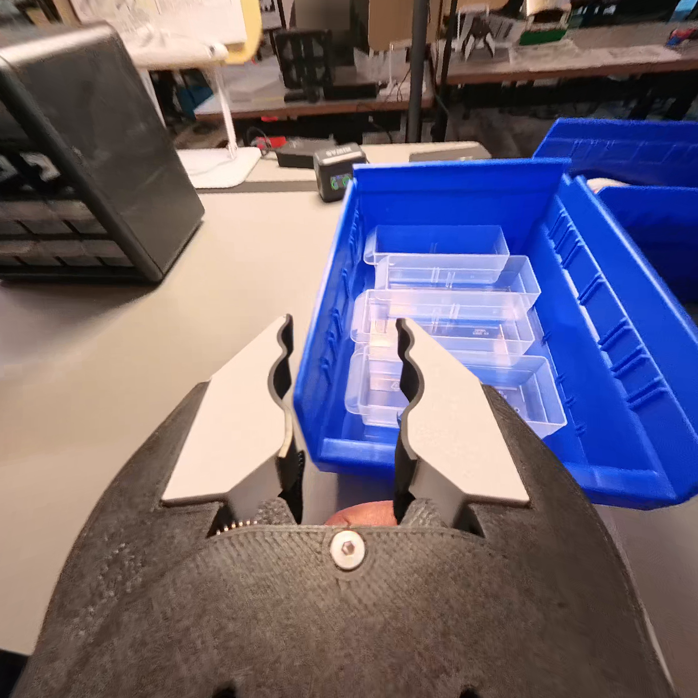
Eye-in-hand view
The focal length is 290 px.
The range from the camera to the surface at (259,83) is 1725 mm.
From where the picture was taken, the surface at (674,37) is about 1308 mm away.
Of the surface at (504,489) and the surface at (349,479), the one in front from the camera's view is the surface at (504,489).
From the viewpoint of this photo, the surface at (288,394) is 273 mm away.
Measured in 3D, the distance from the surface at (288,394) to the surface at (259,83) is 2217 mm.
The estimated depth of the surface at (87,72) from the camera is 272 mm.
